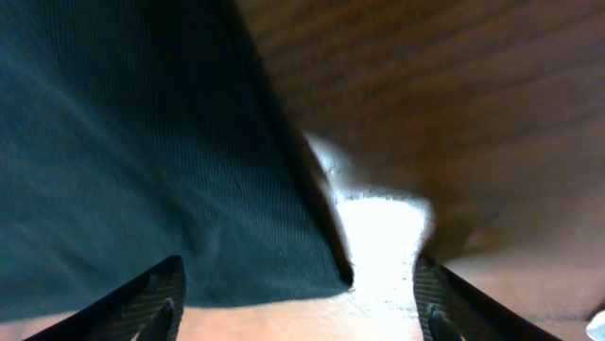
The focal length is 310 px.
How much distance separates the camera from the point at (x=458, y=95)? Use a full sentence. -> Looking through the camera, the point at (x=458, y=95) is about 6.7 cm away.
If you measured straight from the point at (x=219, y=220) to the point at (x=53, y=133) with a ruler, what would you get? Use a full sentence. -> From the point at (x=219, y=220) to the point at (x=53, y=133) it is 5.7 cm.
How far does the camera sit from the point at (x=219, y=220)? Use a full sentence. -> The range from the camera to the point at (x=219, y=220) is 9.6 cm.
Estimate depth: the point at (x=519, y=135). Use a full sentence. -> In camera coordinates, the point at (x=519, y=135) has a depth of 6.8 cm.
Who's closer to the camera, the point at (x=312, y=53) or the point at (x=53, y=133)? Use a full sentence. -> In the comparison between the point at (x=312, y=53) and the point at (x=53, y=133), the closer to the camera is the point at (x=312, y=53).
